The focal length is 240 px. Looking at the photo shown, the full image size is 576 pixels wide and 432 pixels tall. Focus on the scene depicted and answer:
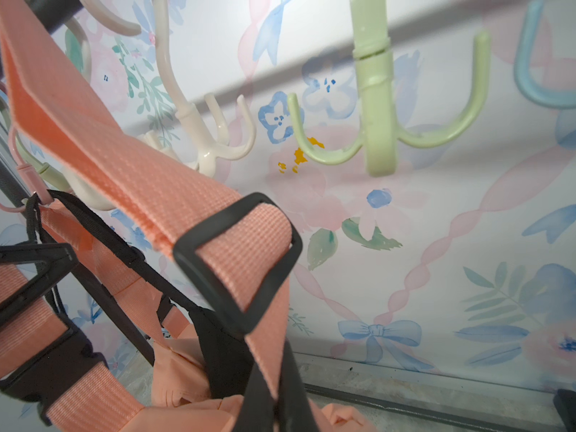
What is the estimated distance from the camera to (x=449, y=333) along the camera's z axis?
0.407 meters

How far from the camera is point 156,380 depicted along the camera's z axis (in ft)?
1.008

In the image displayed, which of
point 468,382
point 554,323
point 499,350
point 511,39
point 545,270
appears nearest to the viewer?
point 511,39

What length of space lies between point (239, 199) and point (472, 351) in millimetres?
510

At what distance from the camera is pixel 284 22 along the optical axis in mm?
279

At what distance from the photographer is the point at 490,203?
30.2 centimetres

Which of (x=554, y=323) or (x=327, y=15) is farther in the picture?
(x=554, y=323)

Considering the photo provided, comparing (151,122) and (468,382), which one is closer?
(151,122)

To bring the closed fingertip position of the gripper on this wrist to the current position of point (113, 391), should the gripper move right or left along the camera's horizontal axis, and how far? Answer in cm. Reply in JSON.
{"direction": "left", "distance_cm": 13.4}

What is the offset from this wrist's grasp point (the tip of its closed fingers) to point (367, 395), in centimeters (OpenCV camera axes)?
(14.8, 25.6, 35.3)

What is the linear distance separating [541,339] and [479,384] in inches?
4.90

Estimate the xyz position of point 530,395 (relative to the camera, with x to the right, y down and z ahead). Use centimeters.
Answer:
(37.6, 26.0, 38.8)

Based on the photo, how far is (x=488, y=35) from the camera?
236 millimetres

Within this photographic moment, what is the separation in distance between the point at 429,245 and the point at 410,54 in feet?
0.751

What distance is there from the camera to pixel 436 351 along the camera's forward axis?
1.416ft

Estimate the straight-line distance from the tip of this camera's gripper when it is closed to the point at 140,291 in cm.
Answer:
27.8

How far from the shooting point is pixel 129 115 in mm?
395

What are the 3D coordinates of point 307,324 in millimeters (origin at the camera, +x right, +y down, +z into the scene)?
(40, 211, 505)

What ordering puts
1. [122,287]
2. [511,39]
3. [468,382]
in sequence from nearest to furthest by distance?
[511,39]
[122,287]
[468,382]

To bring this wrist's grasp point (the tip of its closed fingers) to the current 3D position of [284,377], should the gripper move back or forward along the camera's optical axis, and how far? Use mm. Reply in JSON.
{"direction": "back", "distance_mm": 24}

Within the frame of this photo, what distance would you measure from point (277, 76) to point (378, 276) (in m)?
0.317

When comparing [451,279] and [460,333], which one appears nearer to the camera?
[451,279]

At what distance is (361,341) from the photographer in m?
0.478

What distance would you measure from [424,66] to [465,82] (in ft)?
0.145

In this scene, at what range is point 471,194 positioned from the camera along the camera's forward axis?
303 millimetres

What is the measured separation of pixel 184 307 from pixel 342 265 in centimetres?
25.1

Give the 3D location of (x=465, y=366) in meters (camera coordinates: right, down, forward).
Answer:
(0.306, 0.242, 0.427)
